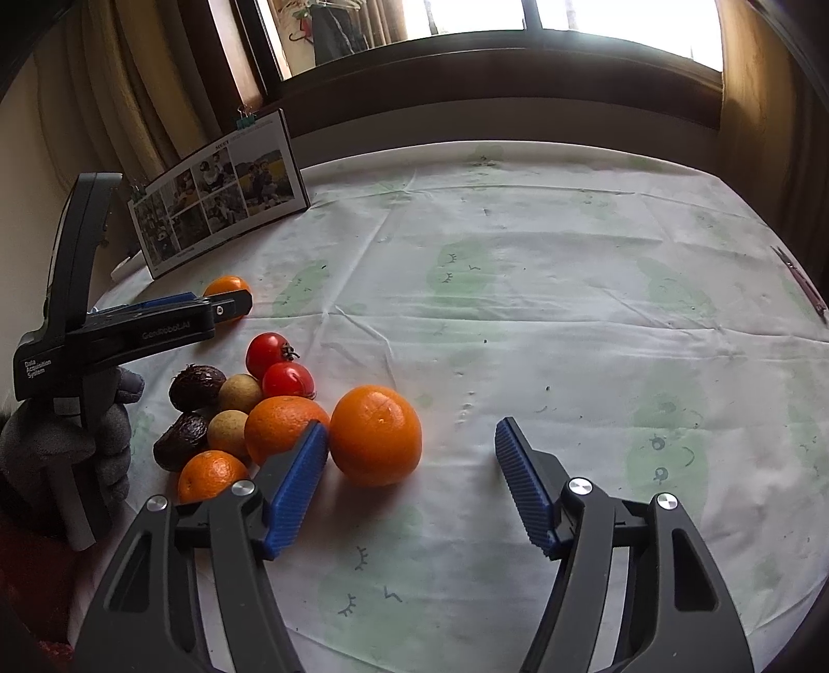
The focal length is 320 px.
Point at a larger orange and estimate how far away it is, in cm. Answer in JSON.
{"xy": [376, 435], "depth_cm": 11.0}
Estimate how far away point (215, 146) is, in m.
0.303
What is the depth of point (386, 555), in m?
0.105
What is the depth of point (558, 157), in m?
0.314
